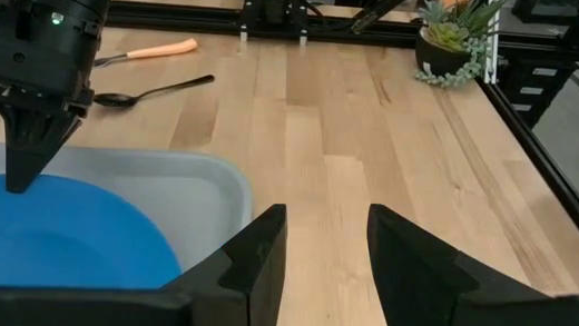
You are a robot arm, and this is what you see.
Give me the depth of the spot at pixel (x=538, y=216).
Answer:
0.415 m
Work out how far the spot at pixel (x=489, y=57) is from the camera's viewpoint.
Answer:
0.612 m
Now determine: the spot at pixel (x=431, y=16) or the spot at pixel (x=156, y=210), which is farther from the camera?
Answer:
the spot at pixel (x=431, y=16)
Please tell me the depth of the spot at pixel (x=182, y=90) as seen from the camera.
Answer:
0.533 m
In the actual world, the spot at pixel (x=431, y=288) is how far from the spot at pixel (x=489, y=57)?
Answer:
0.668 m
